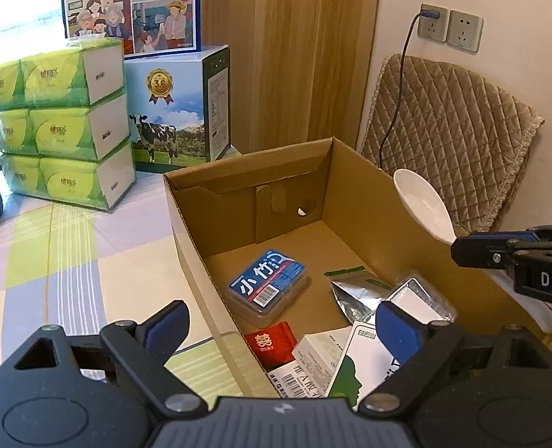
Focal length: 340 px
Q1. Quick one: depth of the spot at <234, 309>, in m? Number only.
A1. 0.357

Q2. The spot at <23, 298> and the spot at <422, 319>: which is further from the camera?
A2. spot at <23, 298>

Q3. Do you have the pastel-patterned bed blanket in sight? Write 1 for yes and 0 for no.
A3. 0

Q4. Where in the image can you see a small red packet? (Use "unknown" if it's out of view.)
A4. <270, 342>

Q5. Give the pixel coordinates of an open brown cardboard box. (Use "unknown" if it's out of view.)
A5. <363, 188>

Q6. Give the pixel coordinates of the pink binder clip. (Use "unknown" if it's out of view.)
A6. unknown

